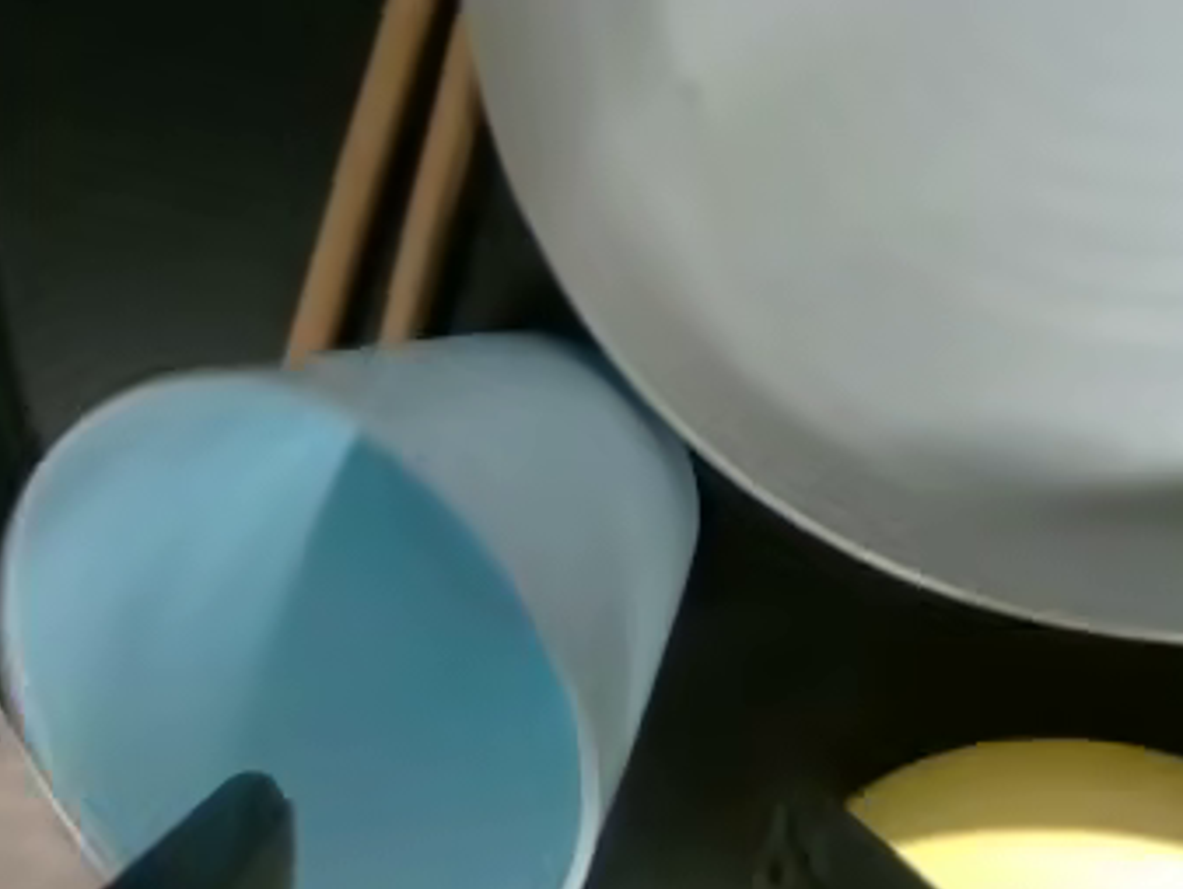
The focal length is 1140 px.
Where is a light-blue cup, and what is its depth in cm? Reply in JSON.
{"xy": [316, 631], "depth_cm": 17.0}
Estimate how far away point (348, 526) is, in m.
0.179
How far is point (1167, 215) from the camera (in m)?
0.150
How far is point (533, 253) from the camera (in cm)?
18.8
